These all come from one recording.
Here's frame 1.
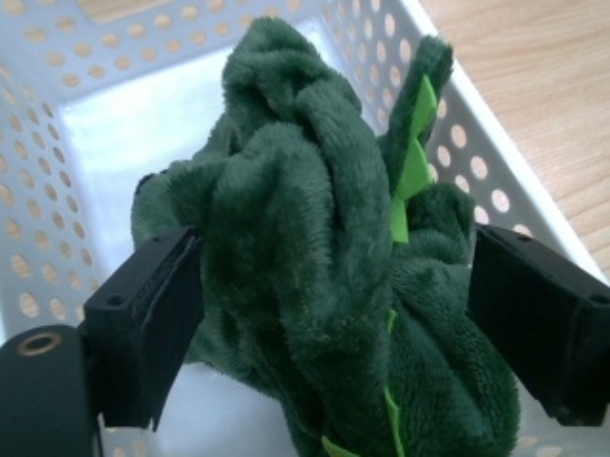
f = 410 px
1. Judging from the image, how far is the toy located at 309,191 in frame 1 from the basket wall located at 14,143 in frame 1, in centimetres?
About 13.4 cm
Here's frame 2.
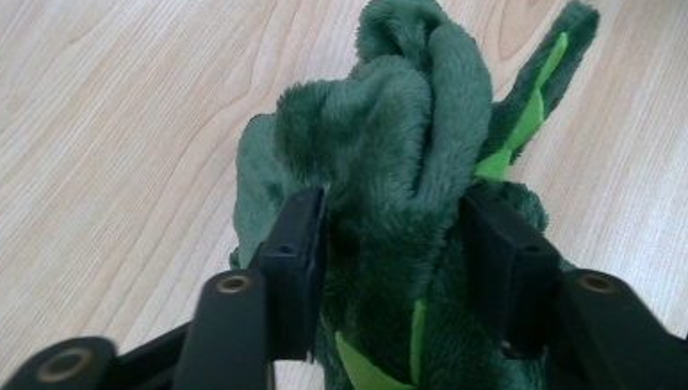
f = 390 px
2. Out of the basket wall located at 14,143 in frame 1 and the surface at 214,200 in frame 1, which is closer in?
The surface at 214,200 in frame 1
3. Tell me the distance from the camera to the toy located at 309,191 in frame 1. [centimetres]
About 10.1 cm
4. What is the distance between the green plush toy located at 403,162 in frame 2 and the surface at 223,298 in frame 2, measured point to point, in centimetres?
About 4.6 cm
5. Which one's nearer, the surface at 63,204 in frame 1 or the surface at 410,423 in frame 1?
The surface at 410,423 in frame 1
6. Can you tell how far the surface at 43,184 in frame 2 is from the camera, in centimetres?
About 20.6 cm
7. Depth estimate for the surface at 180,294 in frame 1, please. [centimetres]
About 8.2 cm
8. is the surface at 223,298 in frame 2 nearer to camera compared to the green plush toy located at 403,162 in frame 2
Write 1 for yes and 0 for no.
1
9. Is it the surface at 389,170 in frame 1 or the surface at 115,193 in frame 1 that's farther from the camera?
The surface at 115,193 in frame 1
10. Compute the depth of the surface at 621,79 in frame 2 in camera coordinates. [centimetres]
About 20.0 cm
